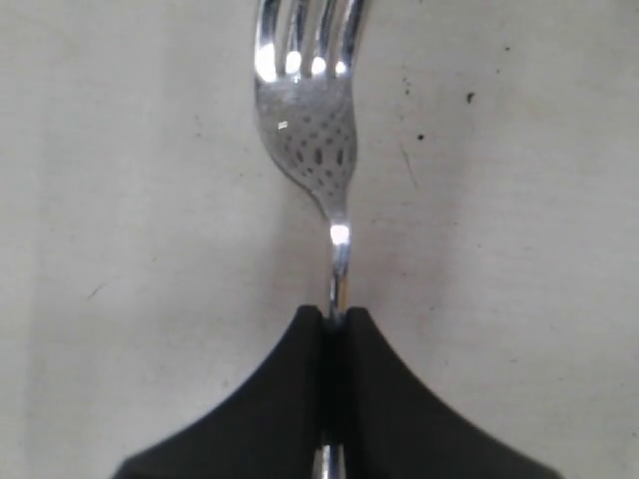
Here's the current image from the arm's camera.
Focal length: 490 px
Where in the image can you see the steel fork?
Answer:
(x=310, y=139)
